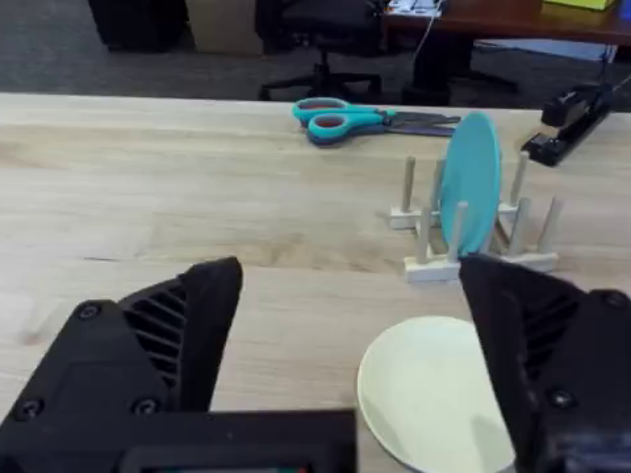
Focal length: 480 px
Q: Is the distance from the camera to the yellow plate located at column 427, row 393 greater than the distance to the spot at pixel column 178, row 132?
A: No.
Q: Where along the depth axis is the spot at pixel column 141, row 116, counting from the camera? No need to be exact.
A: That's 25in.
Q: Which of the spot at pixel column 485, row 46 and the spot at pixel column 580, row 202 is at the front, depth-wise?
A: It's the spot at pixel column 580, row 202.
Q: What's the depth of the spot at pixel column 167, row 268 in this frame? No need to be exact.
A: Its depth is about 16in.
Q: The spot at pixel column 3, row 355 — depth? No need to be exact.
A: It's 14in away.
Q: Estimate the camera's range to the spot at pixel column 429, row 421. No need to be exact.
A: 11in, roughly.
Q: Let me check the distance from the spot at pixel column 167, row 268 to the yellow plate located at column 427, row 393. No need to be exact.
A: ~9in
